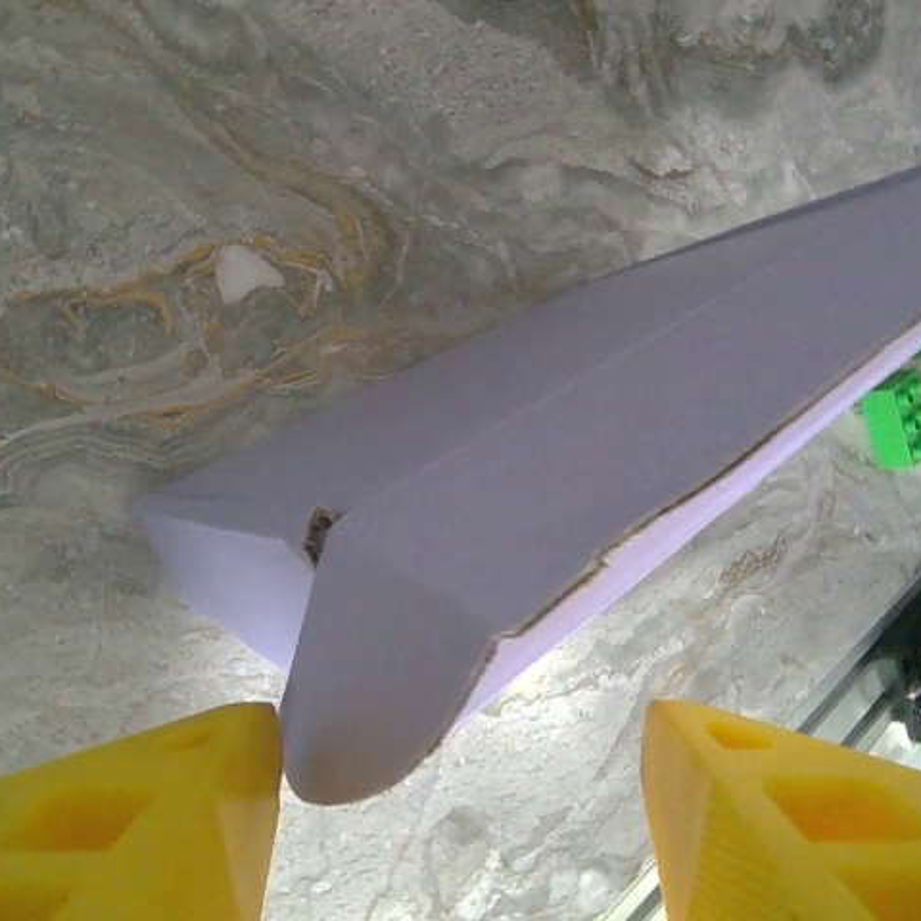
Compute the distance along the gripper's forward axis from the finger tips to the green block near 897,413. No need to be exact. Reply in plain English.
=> Estimated 316 mm.
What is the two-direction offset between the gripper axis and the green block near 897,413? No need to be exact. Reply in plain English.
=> The gripper should go 242 mm right and 82 mm down.
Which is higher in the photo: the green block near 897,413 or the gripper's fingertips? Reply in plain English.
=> The green block near 897,413 is higher in the photo.
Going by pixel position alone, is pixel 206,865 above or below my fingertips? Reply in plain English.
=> In the picture, pixel 206,865 is below the fingertips.
